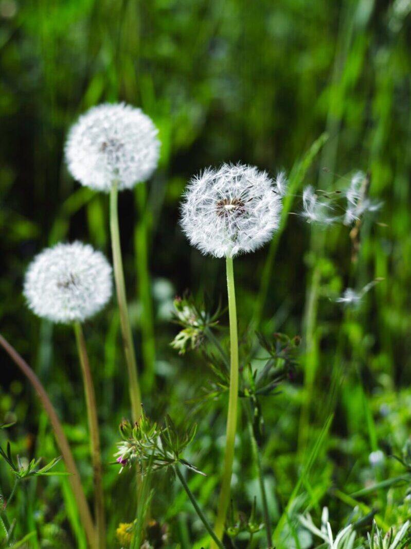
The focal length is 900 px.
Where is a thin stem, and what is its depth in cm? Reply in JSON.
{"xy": [231, 404], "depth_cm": 38.9}
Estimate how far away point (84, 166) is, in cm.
48.5
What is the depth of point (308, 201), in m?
0.45
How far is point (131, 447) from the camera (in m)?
0.38
